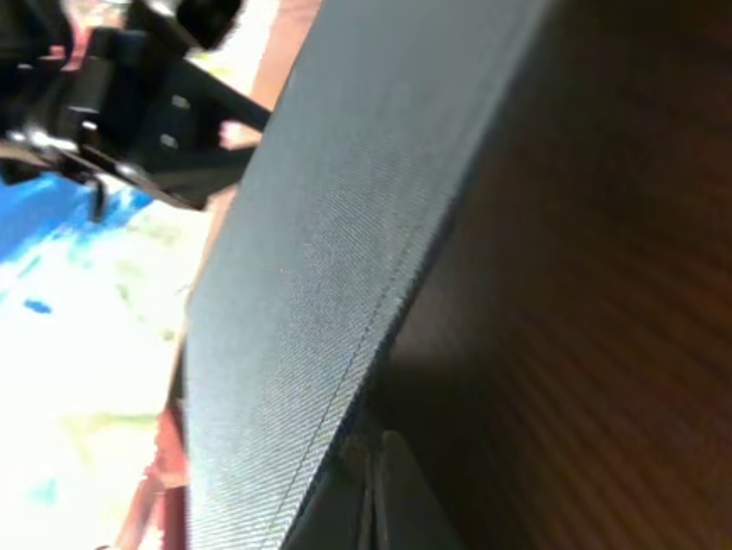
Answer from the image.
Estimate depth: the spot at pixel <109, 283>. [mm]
1199 mm.
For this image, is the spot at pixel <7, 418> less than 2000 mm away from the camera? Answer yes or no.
Yes
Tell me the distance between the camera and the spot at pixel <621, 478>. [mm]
It's about 126 mm away.
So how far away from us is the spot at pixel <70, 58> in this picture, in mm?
Approximately 315 mm.
